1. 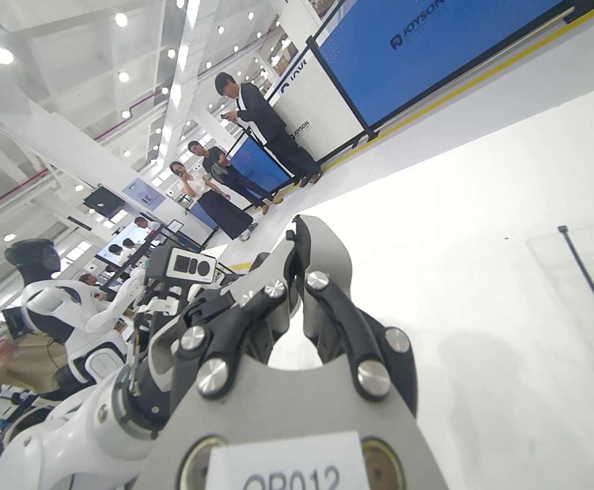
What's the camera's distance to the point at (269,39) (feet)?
14.2 ft

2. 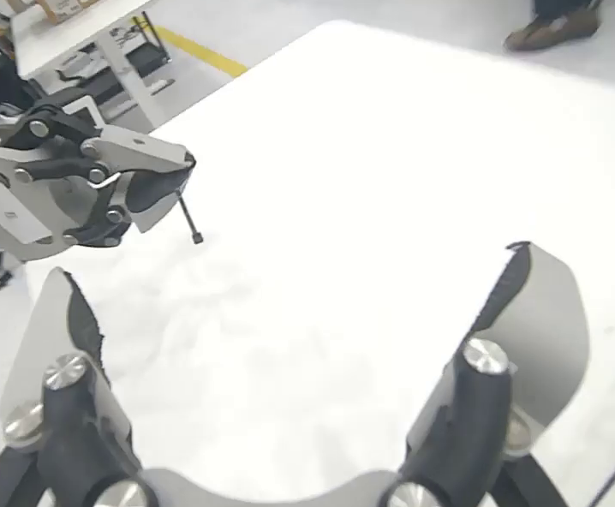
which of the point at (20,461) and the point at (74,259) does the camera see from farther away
the point at (74,259)

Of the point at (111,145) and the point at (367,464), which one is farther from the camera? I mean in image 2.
the point at (367,464)

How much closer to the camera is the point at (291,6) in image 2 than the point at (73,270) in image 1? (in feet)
5.8 ft

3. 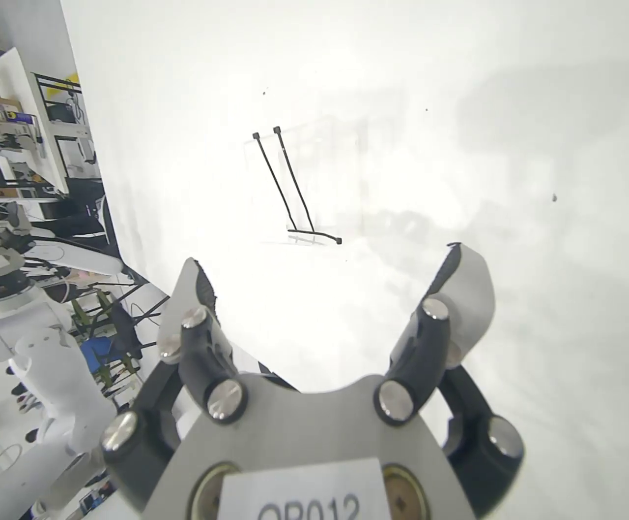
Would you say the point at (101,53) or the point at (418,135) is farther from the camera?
the point at (101,53)

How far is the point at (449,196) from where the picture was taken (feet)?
0.5 ft

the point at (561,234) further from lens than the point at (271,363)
no

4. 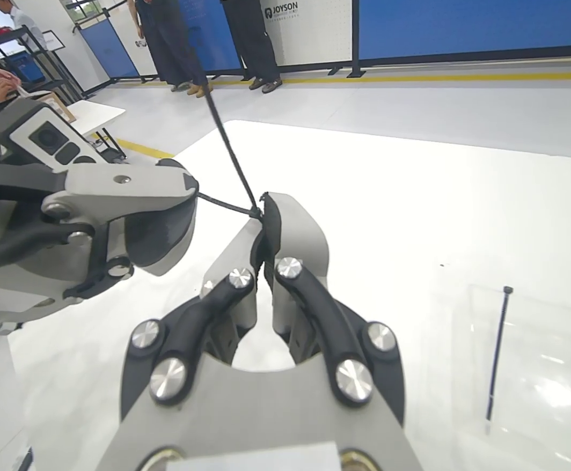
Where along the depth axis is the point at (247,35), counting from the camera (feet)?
6.5 ft

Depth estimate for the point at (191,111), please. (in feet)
8.1 ft

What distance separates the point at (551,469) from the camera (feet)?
0.6 ft

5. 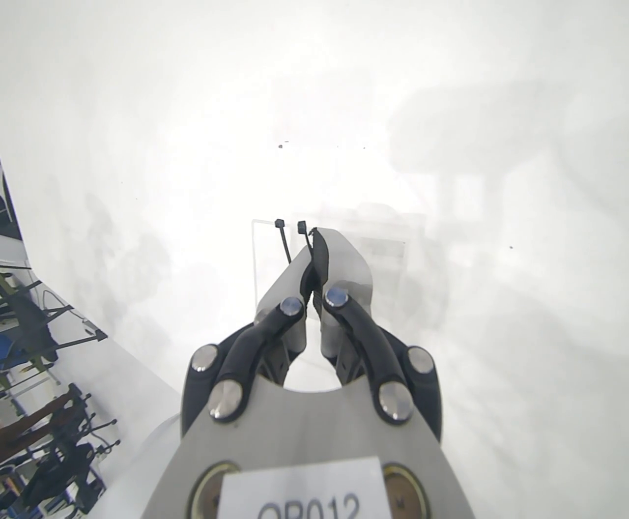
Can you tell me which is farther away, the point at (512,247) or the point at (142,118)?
the point at (142,118)

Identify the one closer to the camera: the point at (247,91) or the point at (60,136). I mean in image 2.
the point at (60,136)

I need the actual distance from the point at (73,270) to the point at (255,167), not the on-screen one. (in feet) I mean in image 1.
13.8 ft

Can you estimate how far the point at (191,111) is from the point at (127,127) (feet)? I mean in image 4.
2.7 ft

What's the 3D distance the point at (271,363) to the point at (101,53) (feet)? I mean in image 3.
2.0 ft

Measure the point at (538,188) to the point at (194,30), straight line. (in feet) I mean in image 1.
18.0 ft

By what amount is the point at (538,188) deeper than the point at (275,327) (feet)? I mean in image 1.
0.5 ft

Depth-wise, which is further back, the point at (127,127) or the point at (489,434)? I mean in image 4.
the point at (127,127)

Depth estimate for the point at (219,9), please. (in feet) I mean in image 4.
7.6 ft

